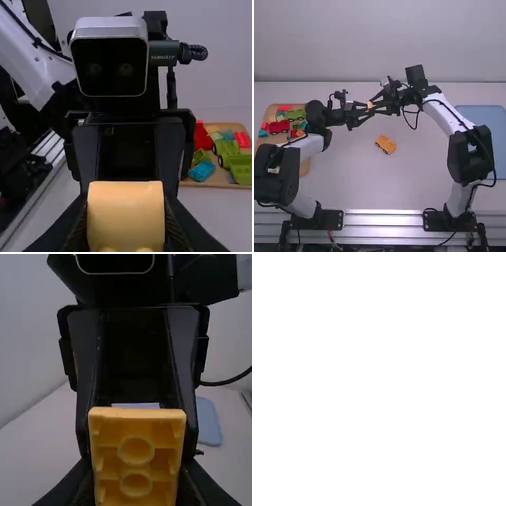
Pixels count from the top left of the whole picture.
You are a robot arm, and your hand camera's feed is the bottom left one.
Operator: Current distance from fingertips to the yellow lego block seen at x=138, y=456, in mm? Just the number.
Robot: 25
